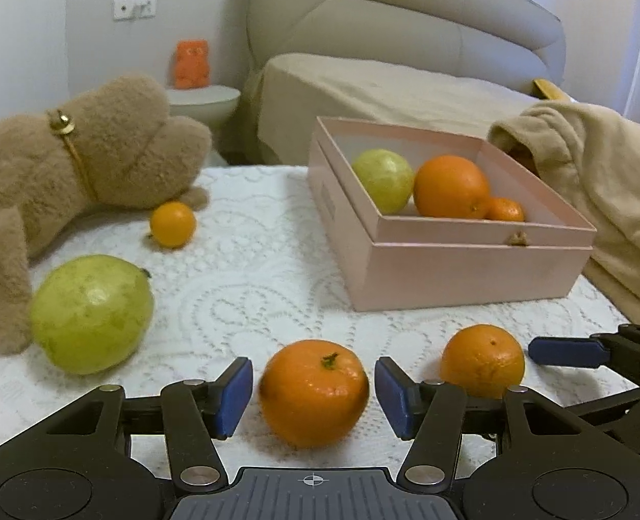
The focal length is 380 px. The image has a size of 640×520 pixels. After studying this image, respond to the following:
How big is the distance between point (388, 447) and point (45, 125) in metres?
0.291

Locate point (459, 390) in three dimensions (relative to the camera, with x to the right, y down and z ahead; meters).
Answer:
(0.039, 0.036, 0.096)

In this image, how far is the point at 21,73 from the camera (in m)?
0.723

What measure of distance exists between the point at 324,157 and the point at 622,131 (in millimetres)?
330

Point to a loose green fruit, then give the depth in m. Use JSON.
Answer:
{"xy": [91, 313], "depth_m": 0.149}

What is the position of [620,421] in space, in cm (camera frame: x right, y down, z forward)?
(11.1, 5.8, 9.7)

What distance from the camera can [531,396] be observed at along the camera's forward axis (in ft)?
0.277

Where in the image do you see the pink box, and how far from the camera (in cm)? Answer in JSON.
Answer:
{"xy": [463, 237], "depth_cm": 22.3}

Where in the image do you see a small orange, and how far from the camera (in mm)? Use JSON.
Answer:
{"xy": [172, 224], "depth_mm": 254}

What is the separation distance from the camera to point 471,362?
0.175 meters

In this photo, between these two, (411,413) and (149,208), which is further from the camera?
(149,208)

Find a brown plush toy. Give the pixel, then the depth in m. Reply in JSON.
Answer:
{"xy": [71, 175], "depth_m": 0.223}

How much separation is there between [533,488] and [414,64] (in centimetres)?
166.2

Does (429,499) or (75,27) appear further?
(75,27)

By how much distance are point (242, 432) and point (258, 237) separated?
16.5 centimetres

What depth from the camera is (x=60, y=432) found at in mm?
67

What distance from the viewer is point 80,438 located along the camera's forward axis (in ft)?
0.203

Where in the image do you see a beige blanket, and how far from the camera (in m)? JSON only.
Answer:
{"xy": [617, 190], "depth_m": 0.299}

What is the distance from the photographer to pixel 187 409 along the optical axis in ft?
0.275

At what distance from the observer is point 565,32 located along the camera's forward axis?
1645 millimetres

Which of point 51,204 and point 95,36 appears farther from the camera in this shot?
point 95,36

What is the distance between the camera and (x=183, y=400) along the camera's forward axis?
3.49 inches
